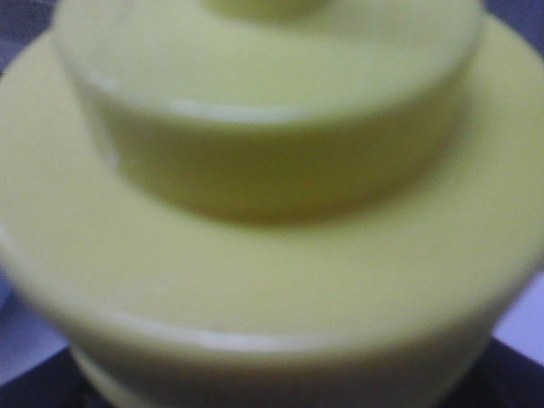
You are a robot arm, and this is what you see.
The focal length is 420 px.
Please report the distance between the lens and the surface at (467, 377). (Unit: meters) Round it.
Around 0.07 meters.
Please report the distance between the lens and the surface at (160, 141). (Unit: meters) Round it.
Around 0.05 meters.
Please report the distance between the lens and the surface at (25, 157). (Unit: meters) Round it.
Around 0.05 meters.
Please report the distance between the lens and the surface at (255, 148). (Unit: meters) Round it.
Around 0.05 meters.
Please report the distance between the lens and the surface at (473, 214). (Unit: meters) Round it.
Around 0.05 meters.
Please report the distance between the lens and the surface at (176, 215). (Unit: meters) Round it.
Around 0.05 meters.
